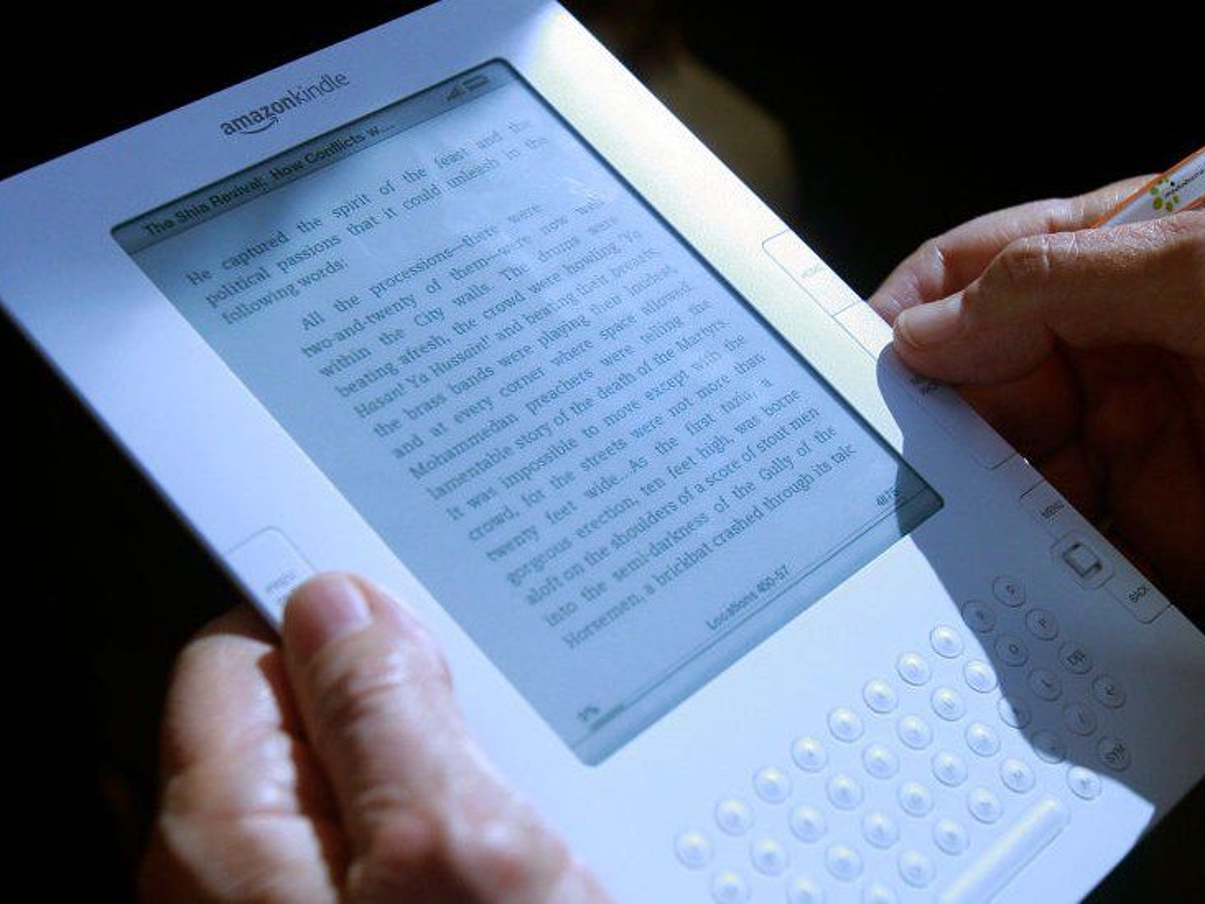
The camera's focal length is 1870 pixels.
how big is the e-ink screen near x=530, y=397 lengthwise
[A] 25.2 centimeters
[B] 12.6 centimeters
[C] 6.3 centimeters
[B]

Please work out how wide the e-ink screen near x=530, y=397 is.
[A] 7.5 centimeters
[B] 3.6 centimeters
[A]

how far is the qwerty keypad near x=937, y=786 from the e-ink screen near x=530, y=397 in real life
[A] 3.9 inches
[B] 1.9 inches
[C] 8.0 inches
[A]

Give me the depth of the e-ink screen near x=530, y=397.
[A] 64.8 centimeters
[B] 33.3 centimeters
[B]

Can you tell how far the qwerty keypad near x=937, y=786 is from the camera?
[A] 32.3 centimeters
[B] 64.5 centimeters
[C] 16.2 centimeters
[A]

